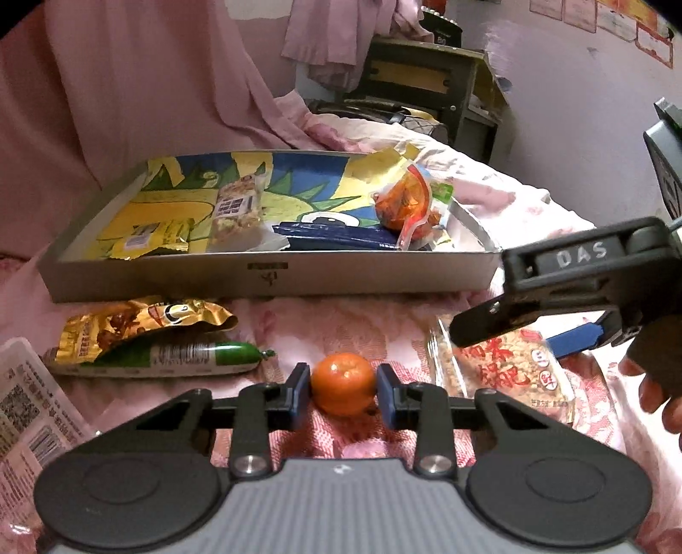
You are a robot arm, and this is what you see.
The distance from the camera to the spot at pixel <281, 151> comes out to 14.8 inches.
The spot at pixel <527, 225> is at a depth of 13.5 inches.
In the comparison between the spot at pixel <476, 285> and the spot at pixel <383, 217>, the closer to the camera is the spot at pixel <476, 285>.
